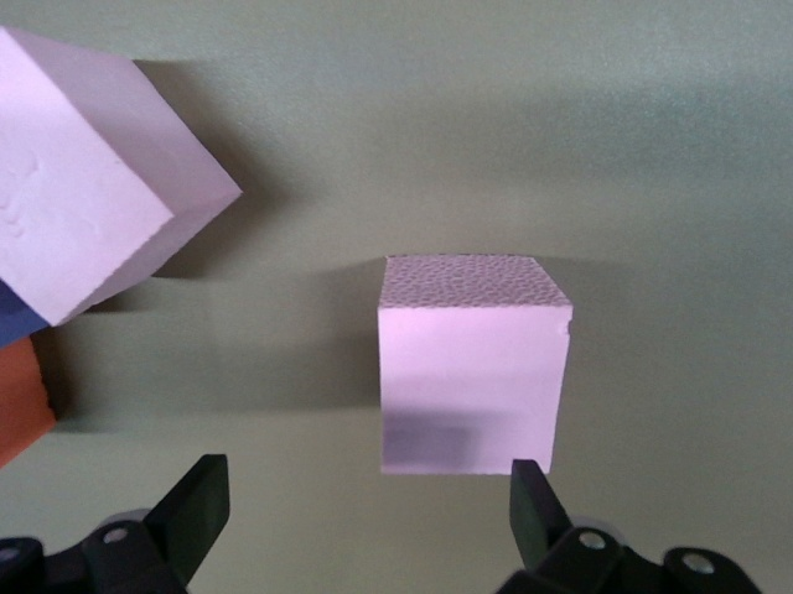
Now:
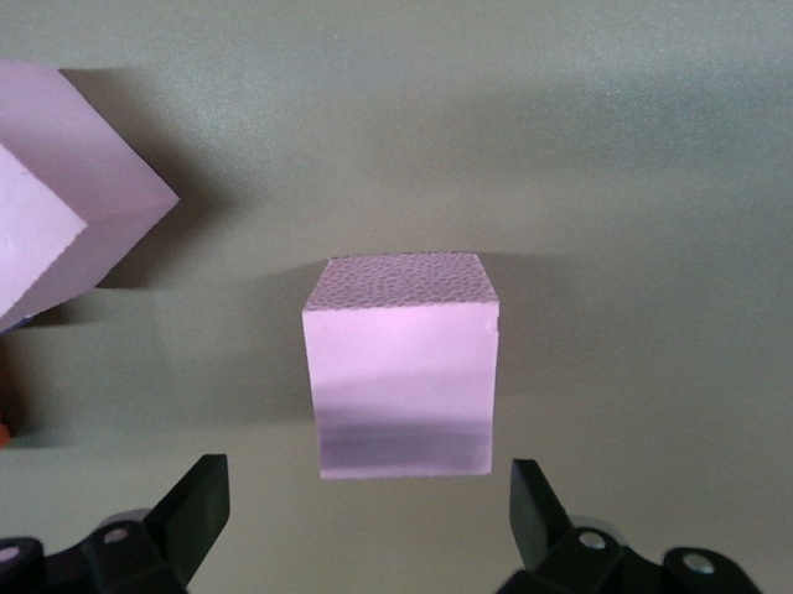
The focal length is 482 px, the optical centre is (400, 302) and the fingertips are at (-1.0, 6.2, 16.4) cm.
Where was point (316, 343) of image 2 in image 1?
[390, 340]
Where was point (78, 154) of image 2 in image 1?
[158, 144]
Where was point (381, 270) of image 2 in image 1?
[443, 270]
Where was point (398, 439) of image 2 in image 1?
[462, 437]
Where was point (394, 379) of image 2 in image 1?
[463, 377]
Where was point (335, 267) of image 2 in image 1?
[396, 266]
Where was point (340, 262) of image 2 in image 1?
[399, 261]
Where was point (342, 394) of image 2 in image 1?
[411, 390]
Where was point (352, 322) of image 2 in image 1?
[427, 320]
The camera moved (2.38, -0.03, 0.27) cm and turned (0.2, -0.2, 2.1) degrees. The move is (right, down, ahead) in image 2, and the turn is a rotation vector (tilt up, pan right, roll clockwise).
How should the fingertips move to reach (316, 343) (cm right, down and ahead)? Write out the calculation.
In image 1: (390, 340)
Lens distortion: small
With the camera's turn undone = (390, 340) rotated by (-0.2, 0.2, -2.1) degrees = (393, 342)
Parallax in x = 393 − 316 = 77 px
Pixels from centre = 393 − 400 = -7 px
Depth = (focal length × move right − pixels from centre × move ahead) ÷ parallax = (482 × 2.38 − (-7) × 0.27) ÷ 77 = (1147.16 − (-1.89)) ÷ 77 = 1149.05 ÷ 77 = 14.9 cm
Right of the camera = (x − centre x) × depth ÷ focal length = (316 − 400) × 14.9 ÷ 482 = -2.6 cm
Down from the camera = (y − centre y) × depth ÷ focal length = (343 − 302) × 14.9 ÷ 482 = 1.3 cm
Offset = (right, down, depth) − fingertips = (-2.6, 1.3, 14.9) − (-1.0, 6.2, 16.4) = (-1.6, -4.9, -1.5) cm
Is that point where the fingertips would close? no
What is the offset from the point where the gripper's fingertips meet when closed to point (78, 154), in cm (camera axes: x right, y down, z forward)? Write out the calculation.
In image 1: (158, 144)
Lens distortion: small
With the camera's turn undone = (158, 144) rotated by (-0.2, 0.2, -2.1) degrees = (155, 155)
Parallax in x = 155 − 78 = 77 px
Pixels from centre = 155 − 400 = -245 px
Depth = (focal length × move right − pixels from centre × move ahead) ÷ parallax = (482 × 2.38 − (-245) × 0.27) ÷ 77 = (1147.16 − (-66.15)) ÷ 77 = 1213.31 ÷ 77 = 15.8 cm
Right of the camera ≈ -10.7 cm
Down from the camera ≈ -4.9 cm
Offset = (right, down, depth) − fingertips = (-10.7, -4.9, 15.8) − (-1.0, 6.2, 16.4) = (-9.7, -11.1, -0.6) cm
Is that point where the fingertips would close? no
